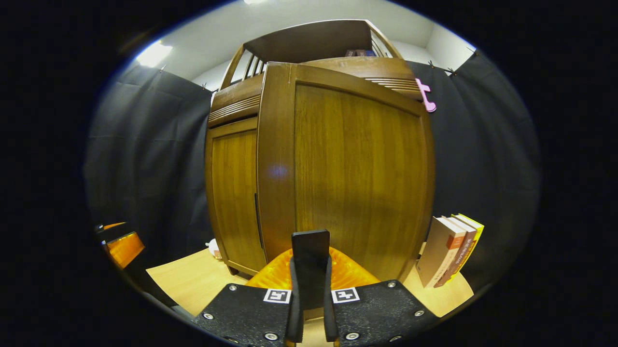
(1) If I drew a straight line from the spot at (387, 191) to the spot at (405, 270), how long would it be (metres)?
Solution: Roughly 0.228 m.
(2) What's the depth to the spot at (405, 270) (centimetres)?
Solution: I'd say 22.4 cm.
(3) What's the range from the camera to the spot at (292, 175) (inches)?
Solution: It's 5.7 in away.
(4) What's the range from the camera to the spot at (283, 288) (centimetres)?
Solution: It's roughly 7.0 cm from the lens.
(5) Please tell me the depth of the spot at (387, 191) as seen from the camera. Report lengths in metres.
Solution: 0.184 m.
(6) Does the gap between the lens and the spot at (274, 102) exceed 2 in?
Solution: yes
